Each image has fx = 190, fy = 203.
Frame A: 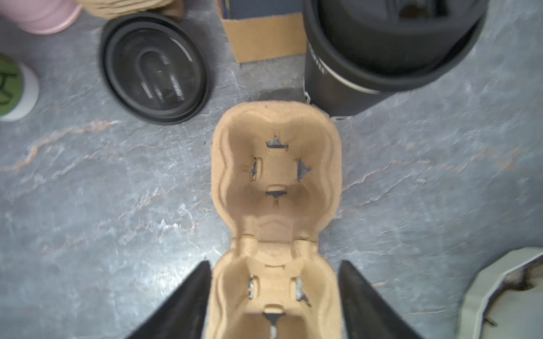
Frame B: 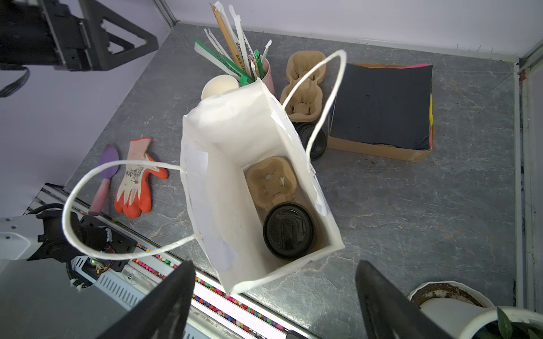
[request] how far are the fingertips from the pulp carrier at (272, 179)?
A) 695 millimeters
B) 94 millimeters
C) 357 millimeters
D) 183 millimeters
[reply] C)
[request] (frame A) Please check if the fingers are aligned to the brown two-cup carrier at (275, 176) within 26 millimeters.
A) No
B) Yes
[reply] B)
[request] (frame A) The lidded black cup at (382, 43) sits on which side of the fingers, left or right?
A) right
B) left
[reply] A)
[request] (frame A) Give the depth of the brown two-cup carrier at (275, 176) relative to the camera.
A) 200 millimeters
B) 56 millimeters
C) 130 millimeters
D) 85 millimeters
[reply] A)
